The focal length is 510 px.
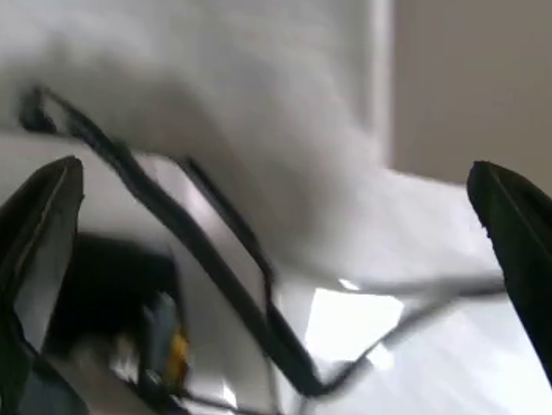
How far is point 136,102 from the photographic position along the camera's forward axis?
761 millimetres

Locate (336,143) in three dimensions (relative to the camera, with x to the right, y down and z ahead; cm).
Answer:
(8.9, -9.6, 77.1)

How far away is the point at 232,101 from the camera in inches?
29.89

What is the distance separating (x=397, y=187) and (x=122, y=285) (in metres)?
0.44

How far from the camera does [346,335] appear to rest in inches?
33.50

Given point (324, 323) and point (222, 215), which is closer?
point (222, 215)

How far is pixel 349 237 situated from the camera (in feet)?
2.65

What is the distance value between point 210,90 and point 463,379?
61.6 centimetres

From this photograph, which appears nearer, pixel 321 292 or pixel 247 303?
pixel 247 303

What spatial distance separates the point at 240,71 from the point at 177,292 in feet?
1.16

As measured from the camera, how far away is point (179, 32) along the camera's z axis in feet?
2.46

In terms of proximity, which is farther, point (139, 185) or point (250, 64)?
point (250, 64)

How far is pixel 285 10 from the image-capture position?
74.3cm

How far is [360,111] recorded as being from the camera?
76.2 centimetres

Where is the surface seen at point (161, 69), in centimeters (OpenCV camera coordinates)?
(-17.3, -20.8, 75.4)

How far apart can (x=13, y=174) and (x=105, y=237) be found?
4.53 inches

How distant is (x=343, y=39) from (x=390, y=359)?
51.1 centimetres

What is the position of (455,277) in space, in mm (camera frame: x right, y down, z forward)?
(277, 108, 821)

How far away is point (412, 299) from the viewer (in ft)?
2.73

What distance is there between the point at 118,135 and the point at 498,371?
710mm

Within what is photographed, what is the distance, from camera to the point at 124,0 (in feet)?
2.44
